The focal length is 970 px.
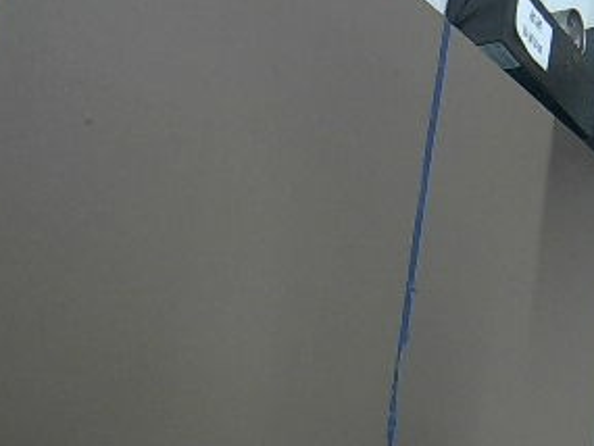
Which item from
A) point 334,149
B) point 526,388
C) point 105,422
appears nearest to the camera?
point 105,422

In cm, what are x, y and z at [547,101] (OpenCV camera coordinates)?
(26.3, -12.7, 105.8)

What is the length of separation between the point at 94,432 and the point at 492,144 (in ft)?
1.603

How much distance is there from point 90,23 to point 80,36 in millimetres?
10

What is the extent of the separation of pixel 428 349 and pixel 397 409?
6.3cm

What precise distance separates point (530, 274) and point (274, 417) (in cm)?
38.5

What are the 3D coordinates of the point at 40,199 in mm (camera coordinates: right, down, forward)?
(-127, -12, 479)

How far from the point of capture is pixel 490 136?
86.0 centimetres

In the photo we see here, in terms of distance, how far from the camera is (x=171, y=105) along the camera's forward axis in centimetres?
55.6

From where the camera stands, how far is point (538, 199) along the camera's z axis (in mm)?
931

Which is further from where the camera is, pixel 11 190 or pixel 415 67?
pixel 415 67

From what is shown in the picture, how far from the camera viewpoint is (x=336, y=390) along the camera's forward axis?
66.5 centimetres

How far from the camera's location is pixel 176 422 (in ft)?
1.780

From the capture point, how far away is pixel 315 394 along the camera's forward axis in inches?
25.42

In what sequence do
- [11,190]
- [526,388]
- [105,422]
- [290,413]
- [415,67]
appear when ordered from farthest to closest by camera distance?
[526,388] → [415,67] → [290,413] → [105,422] → [11,190]

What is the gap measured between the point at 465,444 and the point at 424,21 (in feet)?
1.127

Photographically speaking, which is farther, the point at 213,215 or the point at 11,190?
the point at 213,215

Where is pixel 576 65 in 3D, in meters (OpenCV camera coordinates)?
(0.305, -0.170, 1.101)

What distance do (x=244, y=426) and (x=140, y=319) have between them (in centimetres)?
11.0

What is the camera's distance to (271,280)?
0.617 meters

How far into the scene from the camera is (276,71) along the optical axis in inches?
24.89

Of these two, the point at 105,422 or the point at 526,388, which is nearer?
the point at 105,422

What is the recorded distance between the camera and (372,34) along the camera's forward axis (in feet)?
2.366
